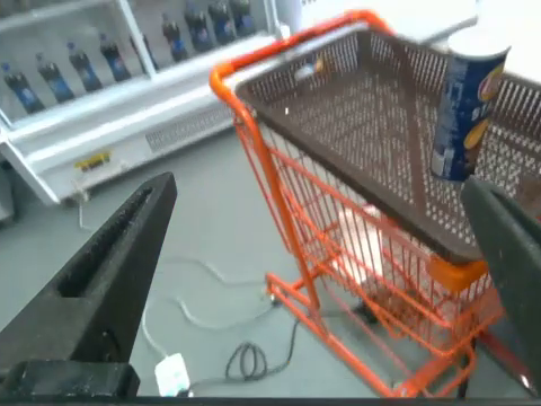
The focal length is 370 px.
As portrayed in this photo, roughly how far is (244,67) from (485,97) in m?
0.455

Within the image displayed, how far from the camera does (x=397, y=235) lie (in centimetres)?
51.2

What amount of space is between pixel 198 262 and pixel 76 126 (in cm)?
76.9

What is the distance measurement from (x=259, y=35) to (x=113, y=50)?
25.43 inches

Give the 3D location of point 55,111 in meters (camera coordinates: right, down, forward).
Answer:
(-0.891, -0.383, 1.599)

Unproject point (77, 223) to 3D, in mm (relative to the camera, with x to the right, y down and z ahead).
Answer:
(-859, 92, 1706)

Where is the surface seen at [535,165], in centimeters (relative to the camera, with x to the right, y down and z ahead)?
(40.8, -5.8, 55.3)

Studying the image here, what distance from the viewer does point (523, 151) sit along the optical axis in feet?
1.900

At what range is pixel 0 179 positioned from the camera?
6.079 ft

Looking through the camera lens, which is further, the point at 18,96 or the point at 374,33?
the point at 18,96

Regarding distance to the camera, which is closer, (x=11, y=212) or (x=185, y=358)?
(x=185, y=358)

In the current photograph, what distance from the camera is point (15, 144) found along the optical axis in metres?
1.533

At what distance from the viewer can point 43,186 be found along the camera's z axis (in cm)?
163.2

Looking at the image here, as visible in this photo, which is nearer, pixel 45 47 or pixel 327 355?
pixel 327 355

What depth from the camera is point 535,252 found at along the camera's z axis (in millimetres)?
83

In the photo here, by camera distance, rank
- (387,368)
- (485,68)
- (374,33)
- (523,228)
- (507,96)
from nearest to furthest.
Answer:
(523,228) < (485,68) < (507,96) < (374,33) < (387,368)

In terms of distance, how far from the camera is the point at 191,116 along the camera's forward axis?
1819 mm

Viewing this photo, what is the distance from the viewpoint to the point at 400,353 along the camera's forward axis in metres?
1.089

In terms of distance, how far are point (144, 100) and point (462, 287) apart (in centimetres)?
154.3

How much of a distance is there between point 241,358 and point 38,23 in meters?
1.459

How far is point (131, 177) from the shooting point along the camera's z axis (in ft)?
6.111

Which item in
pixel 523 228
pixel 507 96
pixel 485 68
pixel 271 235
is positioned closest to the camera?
pixel 523 228

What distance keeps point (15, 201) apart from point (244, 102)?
5.601ft
